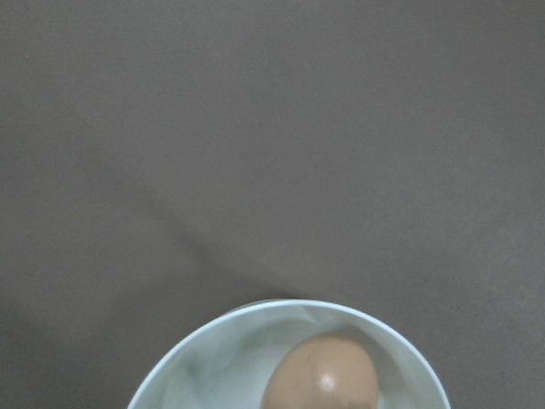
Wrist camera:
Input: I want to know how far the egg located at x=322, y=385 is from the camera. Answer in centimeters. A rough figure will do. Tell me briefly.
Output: Roughly 15 cm from the viewpoint.
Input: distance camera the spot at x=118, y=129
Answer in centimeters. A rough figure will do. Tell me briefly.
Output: 18 cm or so.
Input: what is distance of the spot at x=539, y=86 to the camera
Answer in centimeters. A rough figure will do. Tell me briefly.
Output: Around 20 cm.
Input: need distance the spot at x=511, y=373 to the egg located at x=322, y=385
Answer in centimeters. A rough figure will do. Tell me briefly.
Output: approx 11 cm
